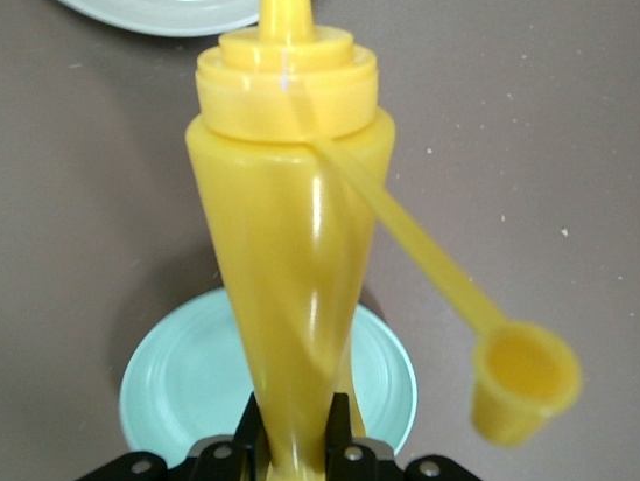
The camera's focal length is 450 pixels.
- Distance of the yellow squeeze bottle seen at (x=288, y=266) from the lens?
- Looks like 9.3 centimetres.
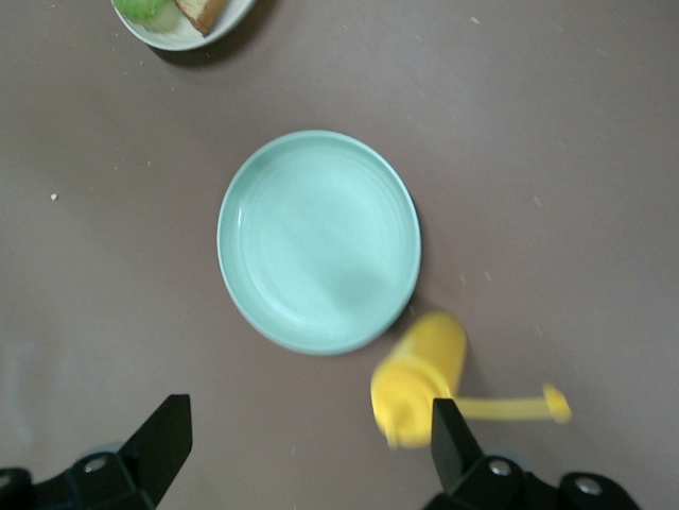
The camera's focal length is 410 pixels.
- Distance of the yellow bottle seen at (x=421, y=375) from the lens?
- Looks like 23.0 centimetres.
